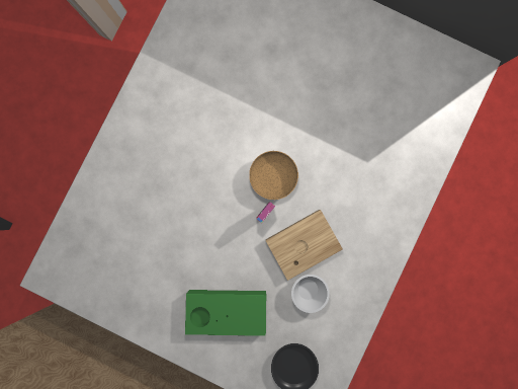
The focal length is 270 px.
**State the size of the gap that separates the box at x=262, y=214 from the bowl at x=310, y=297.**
15 centimetres

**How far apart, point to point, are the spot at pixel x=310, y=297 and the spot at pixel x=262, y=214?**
24 centimetres

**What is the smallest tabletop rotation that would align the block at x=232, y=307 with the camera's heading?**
88 deg

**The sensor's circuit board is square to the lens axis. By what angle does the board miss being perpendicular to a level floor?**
88 deg

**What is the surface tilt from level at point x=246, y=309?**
0 deg

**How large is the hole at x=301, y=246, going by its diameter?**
3 centimetres

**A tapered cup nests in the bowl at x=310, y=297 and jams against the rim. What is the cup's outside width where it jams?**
7 centimetres

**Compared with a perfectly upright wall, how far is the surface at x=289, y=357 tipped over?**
90 deg

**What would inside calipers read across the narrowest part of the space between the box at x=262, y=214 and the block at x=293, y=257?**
4 centimetres

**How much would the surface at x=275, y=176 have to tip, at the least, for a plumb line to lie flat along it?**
90 deg

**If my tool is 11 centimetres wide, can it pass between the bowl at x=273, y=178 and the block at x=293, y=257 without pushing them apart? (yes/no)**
No

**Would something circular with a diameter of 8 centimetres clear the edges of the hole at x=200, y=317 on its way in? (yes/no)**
No

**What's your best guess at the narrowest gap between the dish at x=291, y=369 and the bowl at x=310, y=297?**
8 centimetres

